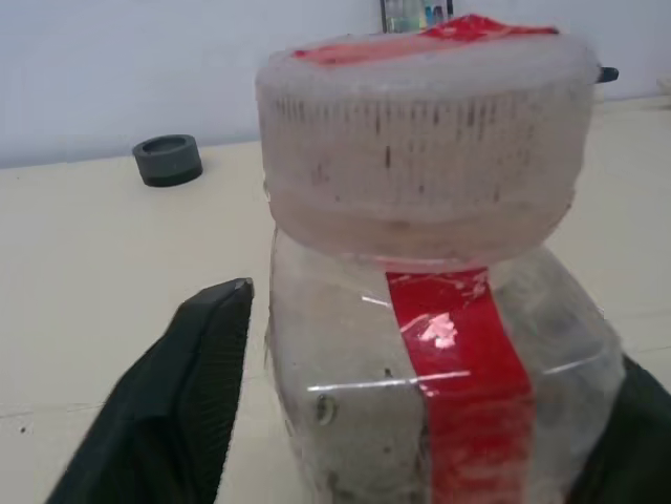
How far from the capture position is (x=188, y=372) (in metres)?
0.064

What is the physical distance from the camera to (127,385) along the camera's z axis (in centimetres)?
5.9

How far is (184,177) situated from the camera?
457 mm

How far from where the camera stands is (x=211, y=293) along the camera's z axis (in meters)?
0.083

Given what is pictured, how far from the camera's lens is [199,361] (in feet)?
0.220
